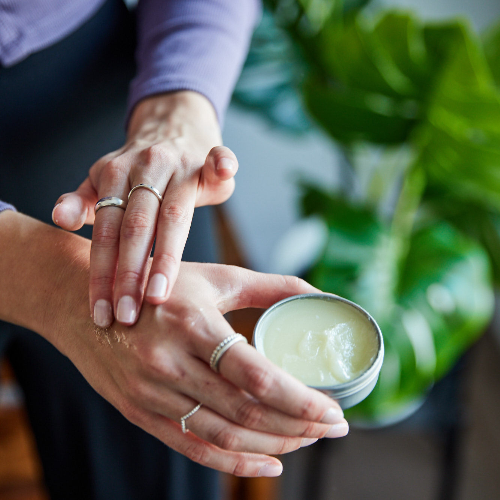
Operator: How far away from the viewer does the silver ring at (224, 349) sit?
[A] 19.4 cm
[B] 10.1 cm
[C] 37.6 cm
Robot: C
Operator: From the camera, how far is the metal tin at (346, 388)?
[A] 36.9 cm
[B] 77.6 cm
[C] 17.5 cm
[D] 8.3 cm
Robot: A
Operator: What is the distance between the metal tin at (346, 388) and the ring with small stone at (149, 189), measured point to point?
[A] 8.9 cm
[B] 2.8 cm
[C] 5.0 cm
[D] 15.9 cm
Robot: D
